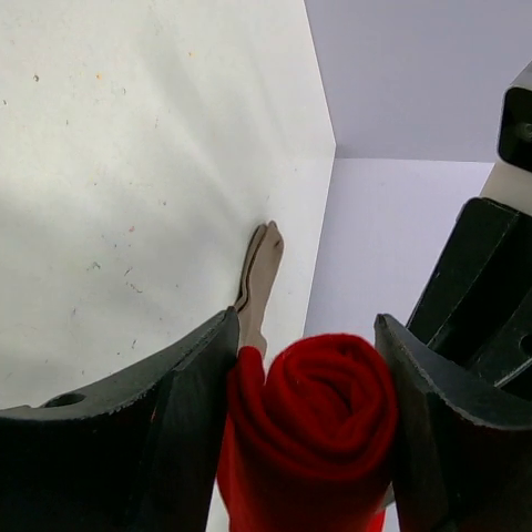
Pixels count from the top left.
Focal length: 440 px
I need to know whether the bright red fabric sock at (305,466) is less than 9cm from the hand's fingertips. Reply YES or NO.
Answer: YES
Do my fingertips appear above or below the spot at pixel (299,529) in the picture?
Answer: above
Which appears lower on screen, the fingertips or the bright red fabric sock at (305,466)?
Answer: the bright red fabric sock at (305,466)
